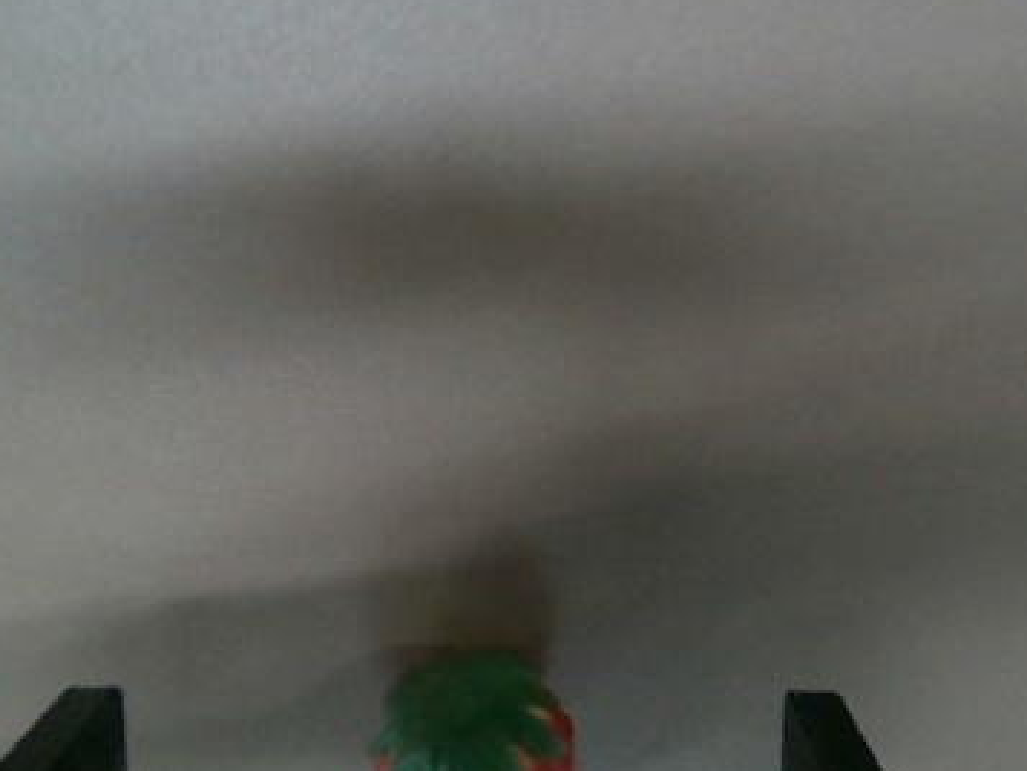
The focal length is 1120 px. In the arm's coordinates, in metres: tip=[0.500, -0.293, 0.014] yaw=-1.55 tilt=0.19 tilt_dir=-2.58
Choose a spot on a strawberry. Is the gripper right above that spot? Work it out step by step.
Strawberry: pixel (476, 743)
Where the gripper would land: (456, 716)
Error right in the image ~ 0.002 m
Error up in the image ~ -0.002 m
Image right, in the arm's axes = (cos(yaw), sin(yaw)) = (cos(-1.55), sin(-1.55)) = (0.021, -1.000)
Image up, in the arm's axes = (-sin(yaw), cos(yaw)) = (1.000, 0.021)
Move = error right * image right + error up * image up = 0.002 * (0.021, -1.000) + (-0.002) * (1.000, 0.021) = (-0.002, -0.002) m
Target = tip + move = (0.500, -0.293) + (-0.002, -0.002) = (0.498, -0.295) m
Distance to move = sqrt((-0.002)**2 + (-0.002)**2) = 0.003 m
Lined up (within 0.02 m)? 0.003 < 0.02, so yes
